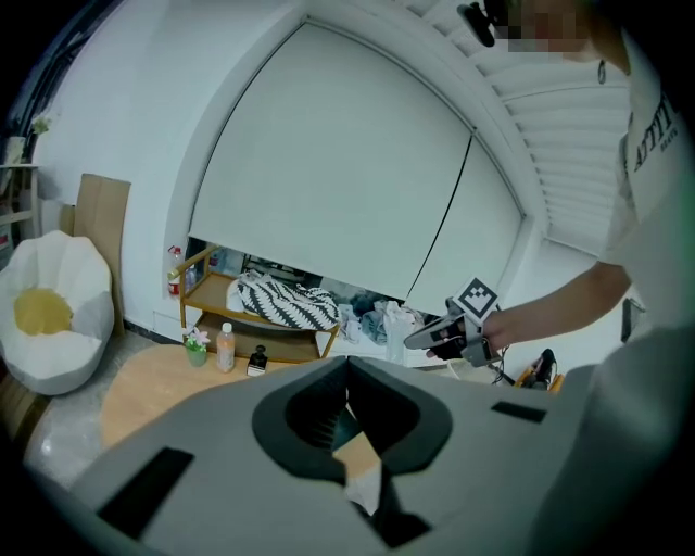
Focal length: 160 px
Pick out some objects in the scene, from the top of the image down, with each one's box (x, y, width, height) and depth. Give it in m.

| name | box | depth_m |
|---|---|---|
| wooden shelf cart | [169, 245, 171, 118] | 0.825 |
| black and white blanket | [237, 271, 103, 59] | 0.639 |
| white plastic bag | [338, 304, 24, 40] | 1.243 |

